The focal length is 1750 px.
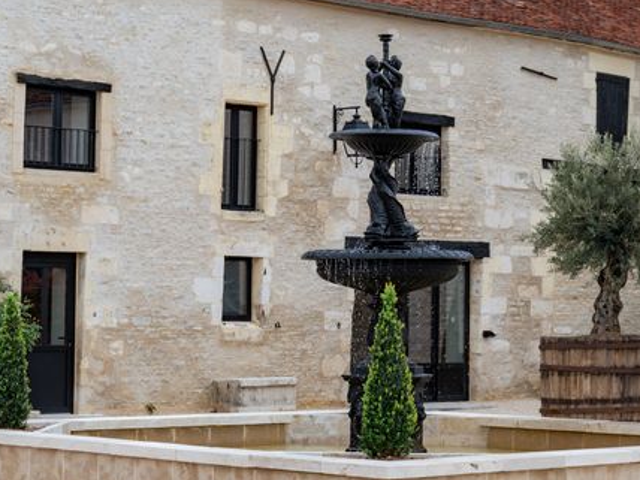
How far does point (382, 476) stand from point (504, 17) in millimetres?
14361

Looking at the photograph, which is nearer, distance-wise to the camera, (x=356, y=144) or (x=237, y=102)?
(x=356, y=144)

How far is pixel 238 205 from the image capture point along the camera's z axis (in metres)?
21.0

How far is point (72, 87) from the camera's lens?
19323 mm

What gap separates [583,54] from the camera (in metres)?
24.4

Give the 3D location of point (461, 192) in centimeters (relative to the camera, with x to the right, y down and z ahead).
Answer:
(184, -62, 2274)

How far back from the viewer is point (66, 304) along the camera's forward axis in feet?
64.0

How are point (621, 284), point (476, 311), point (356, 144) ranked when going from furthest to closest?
1. point (476, 311)
2. point (621, 284)
3. point (356, 144)

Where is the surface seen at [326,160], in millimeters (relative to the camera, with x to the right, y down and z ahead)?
(83, -976, 21533)

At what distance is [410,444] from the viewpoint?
10354 mm

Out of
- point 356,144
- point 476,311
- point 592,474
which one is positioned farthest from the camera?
point 476,311

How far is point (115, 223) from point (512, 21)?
21.7 feet

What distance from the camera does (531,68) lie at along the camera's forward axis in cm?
2363

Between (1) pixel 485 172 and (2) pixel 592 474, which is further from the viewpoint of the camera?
(1) pixel 485 172

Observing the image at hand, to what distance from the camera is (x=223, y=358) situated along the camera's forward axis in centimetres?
2045

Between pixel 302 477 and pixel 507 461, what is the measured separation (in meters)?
1.20

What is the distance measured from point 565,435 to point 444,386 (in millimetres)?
9057

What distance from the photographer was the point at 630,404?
15.5 metres

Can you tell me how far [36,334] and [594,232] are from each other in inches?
240

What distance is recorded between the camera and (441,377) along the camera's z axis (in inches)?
895

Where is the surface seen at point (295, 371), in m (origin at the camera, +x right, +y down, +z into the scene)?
(-0.30, 1.58, 21.07)

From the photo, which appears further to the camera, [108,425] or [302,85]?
[302,85]

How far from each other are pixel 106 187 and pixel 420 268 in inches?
312
